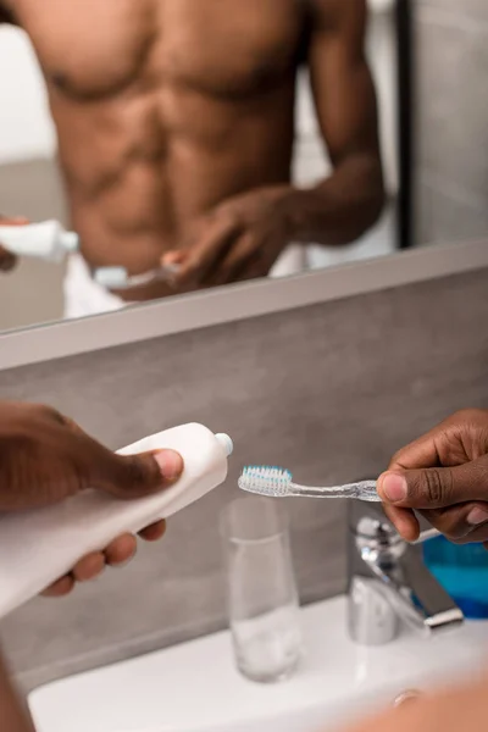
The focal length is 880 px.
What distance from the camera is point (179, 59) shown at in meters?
0.67

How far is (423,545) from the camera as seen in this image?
82 centimetres

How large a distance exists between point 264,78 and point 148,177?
0.12m

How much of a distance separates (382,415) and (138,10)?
413 mm

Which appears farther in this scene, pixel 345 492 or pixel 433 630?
pixel 433 630

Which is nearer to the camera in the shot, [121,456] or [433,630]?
[121,456]

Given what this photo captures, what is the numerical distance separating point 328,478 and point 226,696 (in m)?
0.21

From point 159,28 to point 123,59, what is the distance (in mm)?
36

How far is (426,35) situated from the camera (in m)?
0.74

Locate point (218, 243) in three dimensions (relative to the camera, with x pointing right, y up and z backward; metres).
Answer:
(-0.02, 0.10, -0.73)

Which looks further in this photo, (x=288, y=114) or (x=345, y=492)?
(x=288, y=114)

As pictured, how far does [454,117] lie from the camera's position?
78 centimetres

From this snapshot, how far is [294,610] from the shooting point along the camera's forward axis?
2.61 ft

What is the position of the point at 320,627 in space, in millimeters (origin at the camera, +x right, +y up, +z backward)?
(72, -249, -837)

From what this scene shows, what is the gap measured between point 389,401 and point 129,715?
14.2 inches

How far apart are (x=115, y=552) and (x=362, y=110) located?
416 millimetres

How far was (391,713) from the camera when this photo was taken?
8.3 inches

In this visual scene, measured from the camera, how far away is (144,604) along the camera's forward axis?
0.80m

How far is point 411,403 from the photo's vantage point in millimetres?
836

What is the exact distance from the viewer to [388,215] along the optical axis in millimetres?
780

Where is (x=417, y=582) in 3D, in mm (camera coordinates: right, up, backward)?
(146, -181, -738)
